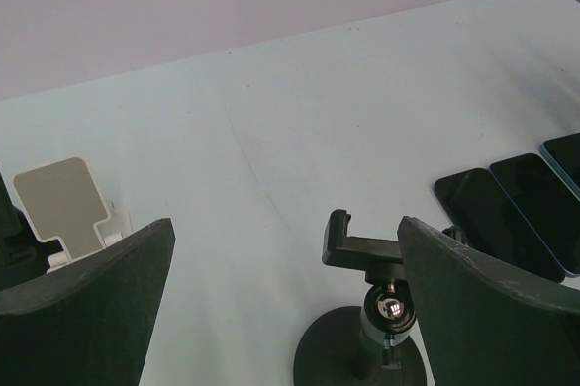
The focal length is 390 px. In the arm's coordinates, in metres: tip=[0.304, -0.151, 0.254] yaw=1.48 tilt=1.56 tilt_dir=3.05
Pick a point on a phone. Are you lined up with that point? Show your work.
Phone: pixel (572, 235)
Going straight down, the gripper lands at: (297, 360)
Offset right in the picture ~ 0.290 m
Offset up in the picture ~ 0.119 m
Picture right, in the arm's axes = (cos(yaw), sin(yaw)) = (cos(1.48), sin(1.48)) = (0.091, 0.996)
Picture up, in the arm's axes = (-sin(yaw), cos(yaw)) = (-0.996, 0.091)
Move = offset right * picture right + offset up * picture up = 0.290 * (0.091, 0.996) + 0.119 * (-0.996, 0.091) = (-0.092, 0.300) m
Target = tip + move = (0.304, -0.151) + (-0.092, 0.300) = (0.212, 0.149) m
Length of the move = sqrt((-0.092)**2 + 0.300**2) = 0.314 m
Lined up (within 0.02 m)? 0.314 >= 0.02, so no
